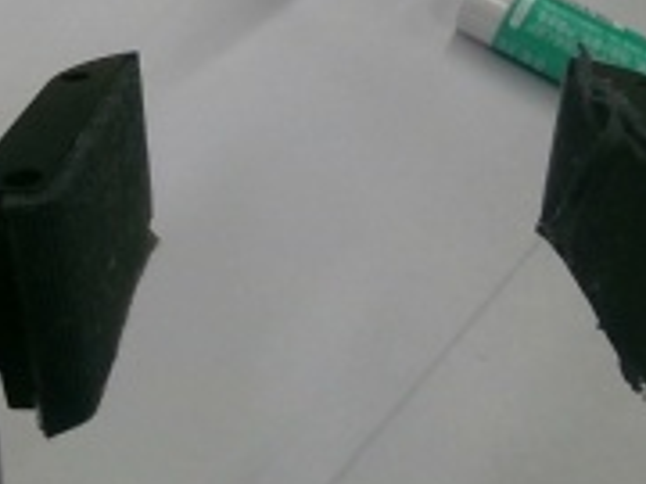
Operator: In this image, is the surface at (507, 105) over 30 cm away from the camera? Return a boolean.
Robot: false
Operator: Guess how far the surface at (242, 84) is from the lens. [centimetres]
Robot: 24.4 cm
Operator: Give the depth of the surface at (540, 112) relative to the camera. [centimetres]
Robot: 25.7 cm
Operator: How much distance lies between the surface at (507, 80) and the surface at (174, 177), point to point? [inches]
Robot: 4.6 in
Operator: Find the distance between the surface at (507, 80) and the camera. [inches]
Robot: 10.3 in
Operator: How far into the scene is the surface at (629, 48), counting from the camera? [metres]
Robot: 0.242 m
